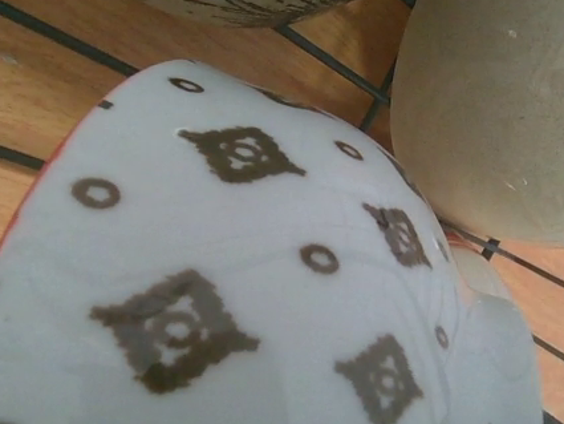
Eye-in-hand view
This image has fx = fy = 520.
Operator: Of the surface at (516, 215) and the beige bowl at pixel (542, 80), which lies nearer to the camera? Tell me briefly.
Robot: That's the beige bowl at pixel (542, 80).
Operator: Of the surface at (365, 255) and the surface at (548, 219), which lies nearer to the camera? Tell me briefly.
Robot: That's the surface at (365, 255).
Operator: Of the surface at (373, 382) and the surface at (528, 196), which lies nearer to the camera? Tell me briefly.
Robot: That's the surface at (373, 382).
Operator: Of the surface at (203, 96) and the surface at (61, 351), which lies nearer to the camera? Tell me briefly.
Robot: That's the surface at (61, 351).
